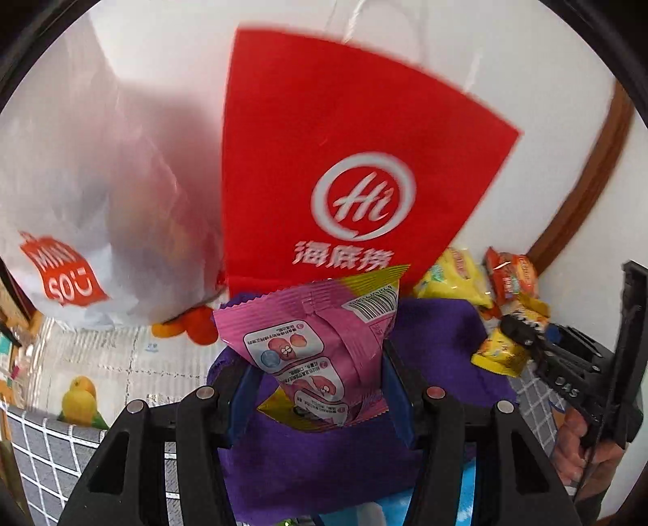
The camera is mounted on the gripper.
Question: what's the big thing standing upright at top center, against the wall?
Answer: a red Hi shopping bag with white handles

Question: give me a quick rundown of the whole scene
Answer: A black two-finger gripper is in front of a pink snack packet, with a purple cloth behind it. A red shopping bag and a white plastic bag stand against a white wall, with a few yellow and orange snack packets to the right. A second black gripper and part of a person's hand are visible at the right edge.

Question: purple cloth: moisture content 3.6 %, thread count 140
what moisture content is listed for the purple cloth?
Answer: The purple cloth's moisture content is listed as 3.6 %.

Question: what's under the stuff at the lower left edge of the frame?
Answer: dark grey cloth with white grid lines

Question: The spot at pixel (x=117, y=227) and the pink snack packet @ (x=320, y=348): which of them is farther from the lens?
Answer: The spot at pixel (x=117, y=227)

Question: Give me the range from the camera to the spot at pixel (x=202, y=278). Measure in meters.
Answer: 0.245 meters

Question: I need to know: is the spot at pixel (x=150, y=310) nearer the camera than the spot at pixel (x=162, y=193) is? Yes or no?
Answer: No

